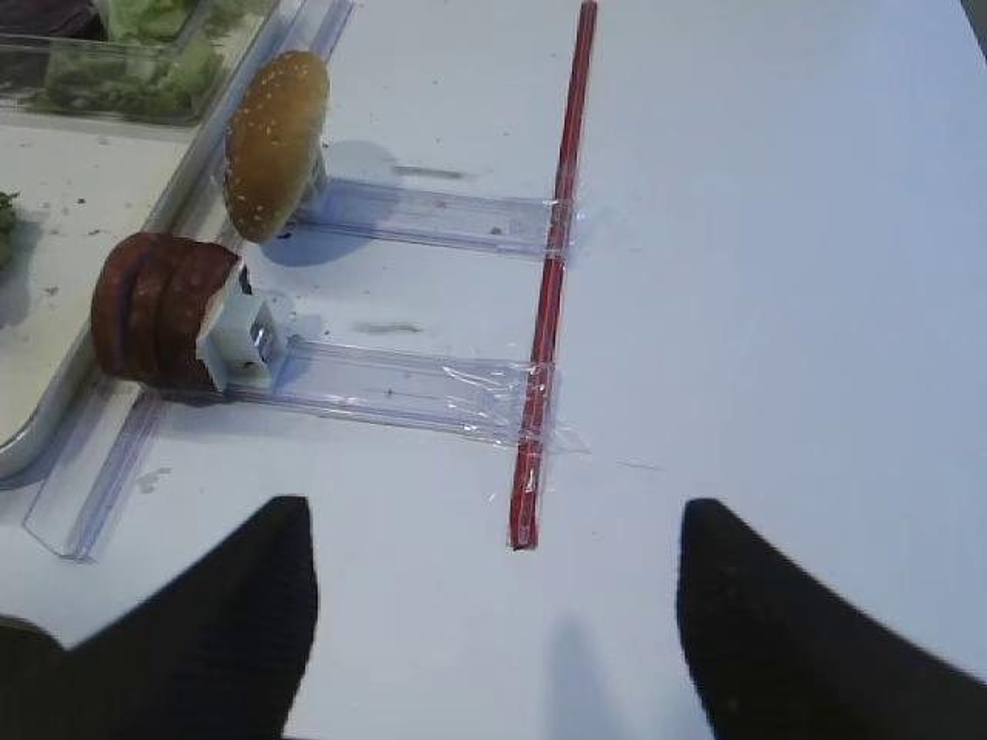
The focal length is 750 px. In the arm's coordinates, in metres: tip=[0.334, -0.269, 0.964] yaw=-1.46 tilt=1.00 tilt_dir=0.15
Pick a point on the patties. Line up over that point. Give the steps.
Patties: pixel (154, 307)
Where the gripper would land: (518, 732)
Gap right in the picture ≈ -0.136 m
Gap up in the picture ≈ 0.139 m
Picture right, in the arm's axes = (cos(yaw), sin(yaw)) = (cos(-1.46), sin(-1.46)) = (0.111, -0.994)
Picture up, in the arm's axes = (-sin(yaw), cos(yaw)) = (0.994, 0.111)
Move = gap right · picture right + gap up · picture up = -0.136 · (0.111, -0.994) + 0.139 · (0.994, 0.111) = (0.123, 0.151) m
Target = tip + move = (0.334, -0.269) + (0.123, 0.151) = (0.457, -0.118) m
Distance to move = √(0.123² + 0.151²) = 0.195 m
Already lined up (within 0.02 m)? 0.195 ≥ 0.02, so no
